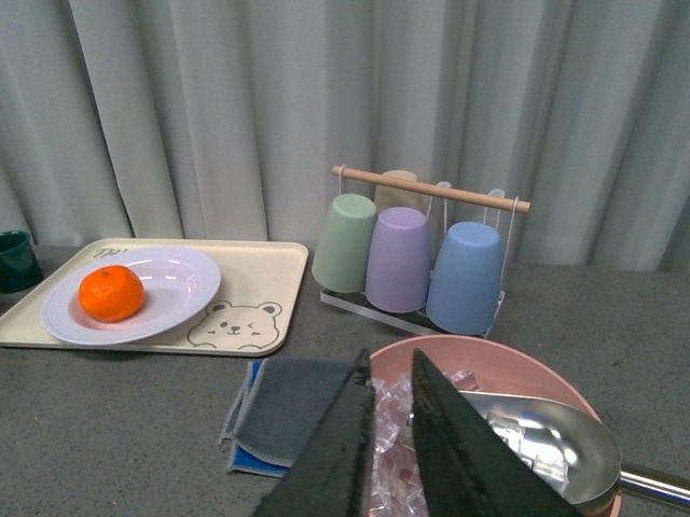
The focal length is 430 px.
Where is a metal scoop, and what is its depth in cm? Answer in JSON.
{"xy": [554, 424], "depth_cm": 30.9}
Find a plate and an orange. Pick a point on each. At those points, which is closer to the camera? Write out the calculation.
Plate: pixel (180, 277), depth ≈ 65.3 cm
Orange: pixel (111, 291), depth ≈ 54.2 cm
Depths: 54.2 < 65.3
Closer to the camera: orange
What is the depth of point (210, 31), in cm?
55.0
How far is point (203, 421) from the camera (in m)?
0.436
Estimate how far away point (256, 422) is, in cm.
41.8
